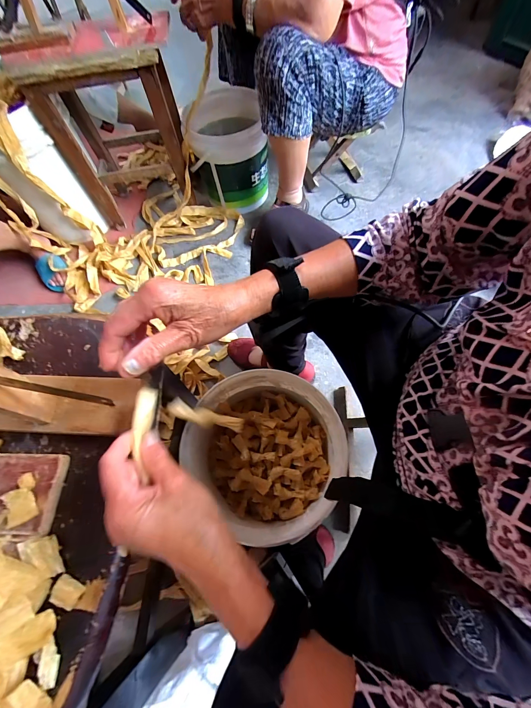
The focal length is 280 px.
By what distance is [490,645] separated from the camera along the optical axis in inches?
9.07

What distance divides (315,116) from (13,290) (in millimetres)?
1169

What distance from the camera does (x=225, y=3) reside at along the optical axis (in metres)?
0.604

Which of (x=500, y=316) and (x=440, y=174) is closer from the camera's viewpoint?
(x=500, y=316)

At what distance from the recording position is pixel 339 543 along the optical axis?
0.598 meters

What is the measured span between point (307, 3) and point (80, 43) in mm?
512

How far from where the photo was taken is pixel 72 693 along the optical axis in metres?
0.221

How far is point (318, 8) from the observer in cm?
55.2

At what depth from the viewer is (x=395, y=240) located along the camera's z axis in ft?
0.910

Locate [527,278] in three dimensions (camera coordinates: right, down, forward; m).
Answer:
(0.196, -0.056, 0.211)

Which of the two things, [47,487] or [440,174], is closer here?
[47,487]

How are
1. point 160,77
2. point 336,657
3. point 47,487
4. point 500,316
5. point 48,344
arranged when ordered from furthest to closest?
point 160,77
point 48,344
point 47,487
point 500,316
point 336,657

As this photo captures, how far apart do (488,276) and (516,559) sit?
0.234m

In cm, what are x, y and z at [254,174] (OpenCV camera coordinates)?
(-3.7, -57.6, 90.5)

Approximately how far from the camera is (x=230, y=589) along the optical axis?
0.600 feet

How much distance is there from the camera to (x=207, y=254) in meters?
0.934

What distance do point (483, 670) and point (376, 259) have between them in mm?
348

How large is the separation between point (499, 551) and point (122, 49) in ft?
3.266

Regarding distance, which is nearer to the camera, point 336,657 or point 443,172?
point 336,657

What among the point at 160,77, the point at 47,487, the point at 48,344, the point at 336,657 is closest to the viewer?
the point at 336,657

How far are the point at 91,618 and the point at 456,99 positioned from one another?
198.8 centimetres

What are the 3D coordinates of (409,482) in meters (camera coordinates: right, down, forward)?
(0.154, 0.138, 0.302)

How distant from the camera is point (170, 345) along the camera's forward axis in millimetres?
225
